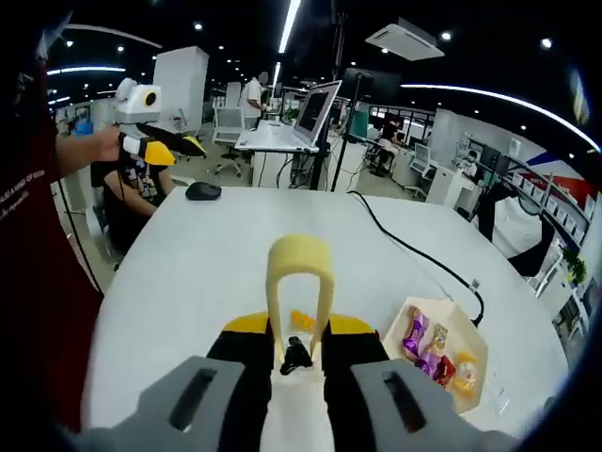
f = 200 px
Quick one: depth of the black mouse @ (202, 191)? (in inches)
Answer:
18.2 inches
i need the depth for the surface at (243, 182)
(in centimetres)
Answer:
255.5 centimetres
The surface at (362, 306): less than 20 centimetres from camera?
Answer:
Nope
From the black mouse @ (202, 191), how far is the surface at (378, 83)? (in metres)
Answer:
1.812 metres
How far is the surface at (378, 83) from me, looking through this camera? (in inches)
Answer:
54.0 inches
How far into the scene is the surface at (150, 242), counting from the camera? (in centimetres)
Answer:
30.1 centimetres
